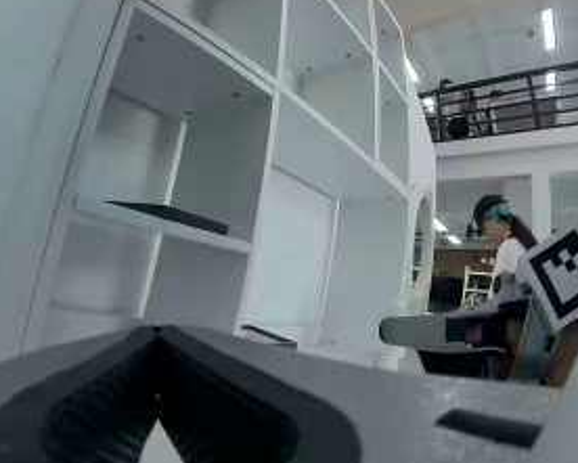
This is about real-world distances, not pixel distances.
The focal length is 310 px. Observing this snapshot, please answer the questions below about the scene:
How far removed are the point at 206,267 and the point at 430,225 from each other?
1.995 metres

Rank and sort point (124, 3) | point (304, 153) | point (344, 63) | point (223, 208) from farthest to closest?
1. point (344, 63)
2. point (304, 153)
3. point (223, 208)
4. point (124, 3)

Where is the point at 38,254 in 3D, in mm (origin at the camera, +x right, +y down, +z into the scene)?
(-211, 29, 219)

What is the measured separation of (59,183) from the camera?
229 mm

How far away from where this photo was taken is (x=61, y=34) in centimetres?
37.7

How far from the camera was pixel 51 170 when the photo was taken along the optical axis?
0.222 metres

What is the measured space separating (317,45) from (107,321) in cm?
84.3

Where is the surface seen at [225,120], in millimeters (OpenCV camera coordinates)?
(-104, -196, 537)

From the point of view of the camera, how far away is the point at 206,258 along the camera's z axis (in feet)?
1.628

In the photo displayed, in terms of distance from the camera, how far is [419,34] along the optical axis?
415.7 centimetres

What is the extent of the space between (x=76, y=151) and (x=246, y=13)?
50.3cm

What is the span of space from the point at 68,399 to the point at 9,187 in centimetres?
47.8

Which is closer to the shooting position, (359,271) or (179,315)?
(179,315)

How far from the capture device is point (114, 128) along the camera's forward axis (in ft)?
1.612

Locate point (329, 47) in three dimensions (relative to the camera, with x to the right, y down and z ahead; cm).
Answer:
(14.1, -48.5, 81.6)

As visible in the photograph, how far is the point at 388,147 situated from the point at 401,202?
0.183 m

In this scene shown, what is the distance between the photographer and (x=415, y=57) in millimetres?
4396

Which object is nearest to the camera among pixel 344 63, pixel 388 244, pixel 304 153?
pixel 304 153

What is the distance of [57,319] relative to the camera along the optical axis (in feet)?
1.427

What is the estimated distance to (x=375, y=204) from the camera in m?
1.104

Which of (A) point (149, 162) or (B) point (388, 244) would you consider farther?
(B) point (388, 244)

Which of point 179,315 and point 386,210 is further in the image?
point 386,210

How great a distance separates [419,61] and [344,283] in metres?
4.520
